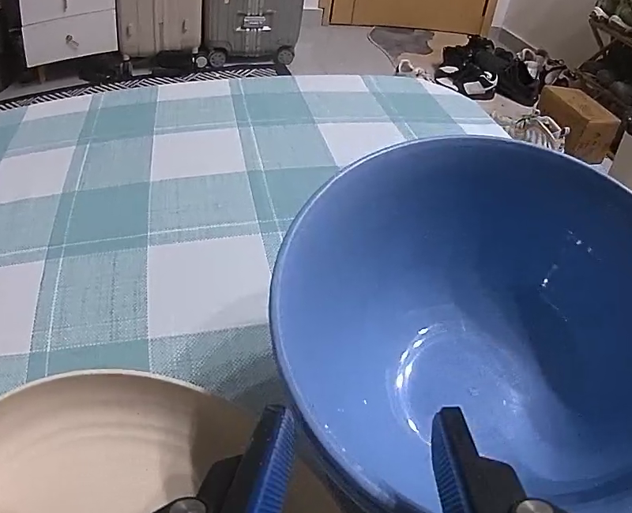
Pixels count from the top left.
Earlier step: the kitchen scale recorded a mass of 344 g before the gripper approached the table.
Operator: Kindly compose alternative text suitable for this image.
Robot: A robotic gripper reaches towards a blue bowl on a checked tablecloth.
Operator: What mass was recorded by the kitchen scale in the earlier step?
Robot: 344 g
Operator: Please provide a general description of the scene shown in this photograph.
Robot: A gripper with two dark fingers is positioned at a large blue bowl, beside a beige dish on a table covered with a green and white checked cloth. Beyond the table, suitcases, a white drawer unit, several shoes and a cardboard box stand on the floor.
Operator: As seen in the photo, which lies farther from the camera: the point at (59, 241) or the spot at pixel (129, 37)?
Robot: The spot at pixel (129, 37).
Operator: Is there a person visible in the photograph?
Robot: No, there is no person visible in the photograph.
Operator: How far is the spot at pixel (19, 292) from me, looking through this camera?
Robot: 31 centimeters.
